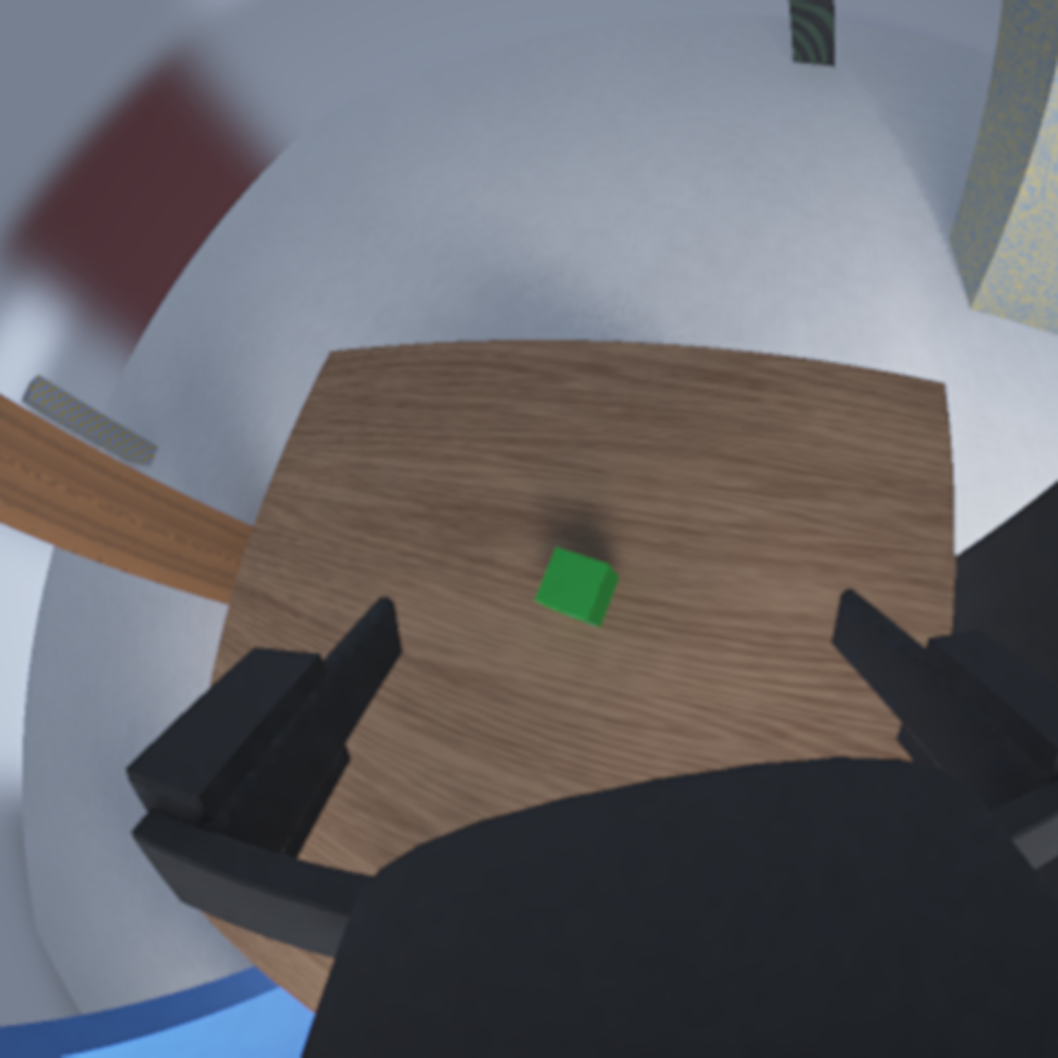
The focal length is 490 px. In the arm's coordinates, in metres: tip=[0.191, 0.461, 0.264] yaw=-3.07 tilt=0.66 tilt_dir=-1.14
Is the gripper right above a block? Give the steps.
Block: at (578, 587)
Where the gripper would land if lowered straight down: (685, 671)
Gap right in the picture ≈ -0.066 m
Gap up in the picture ≈ 0.057 m
Picture right, in the arm's axes = (cos(yaw), sin(yaw)) = (cos(-3.07), sin(-3.07)) = (-0.997, -0.072)
Picture up, in the arm's axes = (-sin(yaw), cos(yaw)) = (0.072, -0.997)
Move = gap right * picture right + gap up * picture up = -0.066 * (-0.997, -0.072) + 0.057 * (0.072, -0.997) = (0.070, -0.052) m
Target = tip + move = (0.191, 0.461) + (0.070, -0.052) = (0.261, 0.409) m
Length of the move = sqrt(0.070^2 + (-0.052)^2) = 0.087 m
Lined up (within 0.02 m)? 0.087 >= 0.02, so no
